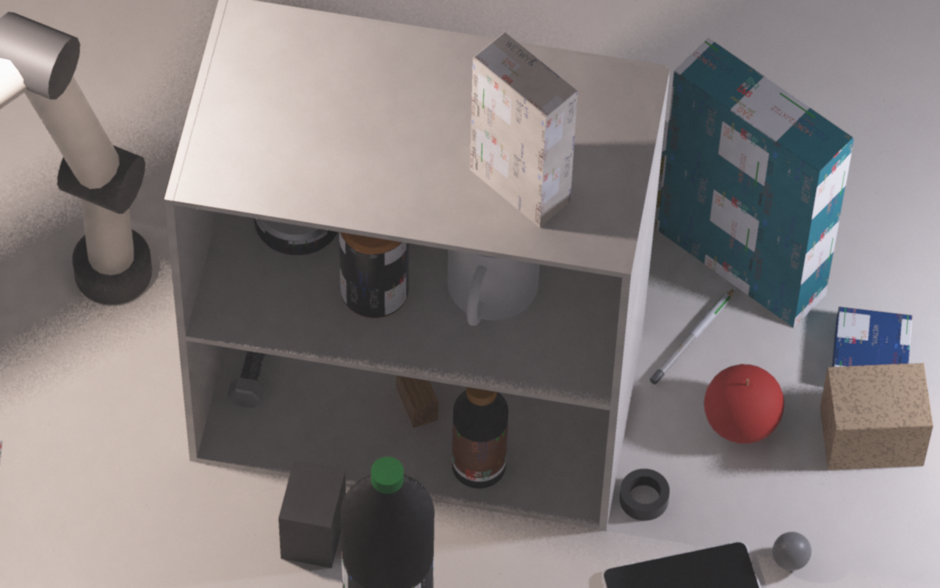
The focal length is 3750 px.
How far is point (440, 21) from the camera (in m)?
4.099
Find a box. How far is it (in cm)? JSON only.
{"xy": [522, 128], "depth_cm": 328.5}
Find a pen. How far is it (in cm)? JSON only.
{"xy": [691, 337], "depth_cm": 387.6}
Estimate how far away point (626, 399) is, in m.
3.717
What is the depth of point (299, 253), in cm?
363.7
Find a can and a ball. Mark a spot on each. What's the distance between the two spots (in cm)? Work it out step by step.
Can: at (373, 274), depth ≈ 353.7 cm
Ball: at (792, 550), depth ≈ 371.3 cm
Gap across the image ≈ 49.3 cm
Depth gap = 371.3 - 353.7 = 17.6 cm
Total distance = √(gap across the image² + depth gap²) = √(49.3² + 17.6²) = 52.3 cm
